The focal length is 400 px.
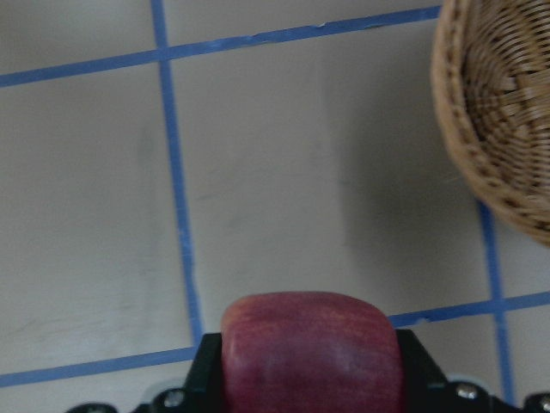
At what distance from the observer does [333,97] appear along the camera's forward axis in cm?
31.9

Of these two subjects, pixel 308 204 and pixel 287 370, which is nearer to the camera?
pixel 287 370

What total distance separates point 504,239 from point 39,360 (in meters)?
0.380

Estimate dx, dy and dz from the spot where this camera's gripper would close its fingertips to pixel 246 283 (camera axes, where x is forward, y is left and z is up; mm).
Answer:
(156, 36, -3)

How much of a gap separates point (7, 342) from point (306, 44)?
1.104 ft

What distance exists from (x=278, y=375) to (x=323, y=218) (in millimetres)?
196

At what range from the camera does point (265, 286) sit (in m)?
0.316

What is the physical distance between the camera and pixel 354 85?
1.046 ft

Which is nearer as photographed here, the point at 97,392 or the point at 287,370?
the point at 287,370

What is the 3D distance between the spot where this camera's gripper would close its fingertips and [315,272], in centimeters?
15.7

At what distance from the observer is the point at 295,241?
1.038ft

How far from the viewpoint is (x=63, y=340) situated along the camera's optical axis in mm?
316

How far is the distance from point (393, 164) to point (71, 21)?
11.15 inches

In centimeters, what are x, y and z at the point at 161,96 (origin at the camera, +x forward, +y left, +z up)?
(32.0, 9.3, 8.8)

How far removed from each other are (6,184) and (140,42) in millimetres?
157

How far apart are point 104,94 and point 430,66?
0.857 ft

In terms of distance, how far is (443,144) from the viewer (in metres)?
0.317

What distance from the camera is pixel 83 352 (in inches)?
12.41

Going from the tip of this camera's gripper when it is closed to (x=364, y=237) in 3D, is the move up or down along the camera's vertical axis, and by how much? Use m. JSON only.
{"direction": "up", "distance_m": 0.034}

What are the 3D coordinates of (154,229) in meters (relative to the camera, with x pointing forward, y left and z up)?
(0.317, 0.097, -0.018)

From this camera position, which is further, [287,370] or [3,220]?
[3,220]

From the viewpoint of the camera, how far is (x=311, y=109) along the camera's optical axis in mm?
319

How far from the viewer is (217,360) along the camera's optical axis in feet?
0.458

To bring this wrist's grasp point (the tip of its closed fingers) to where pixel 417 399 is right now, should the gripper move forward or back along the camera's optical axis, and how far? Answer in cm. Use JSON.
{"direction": "back", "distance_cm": 3.5}

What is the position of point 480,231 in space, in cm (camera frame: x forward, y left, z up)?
(31.5, -16.1, -1.9)
